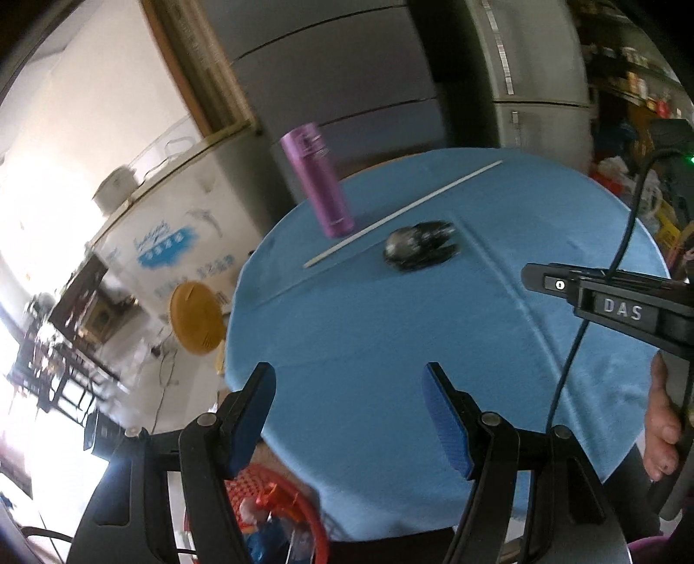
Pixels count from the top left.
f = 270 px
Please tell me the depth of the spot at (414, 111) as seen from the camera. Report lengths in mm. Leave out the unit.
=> 685
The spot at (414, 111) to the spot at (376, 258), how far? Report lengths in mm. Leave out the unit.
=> 616
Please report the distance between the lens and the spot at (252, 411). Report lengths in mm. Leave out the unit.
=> 85
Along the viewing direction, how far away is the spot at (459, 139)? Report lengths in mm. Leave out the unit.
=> 1244
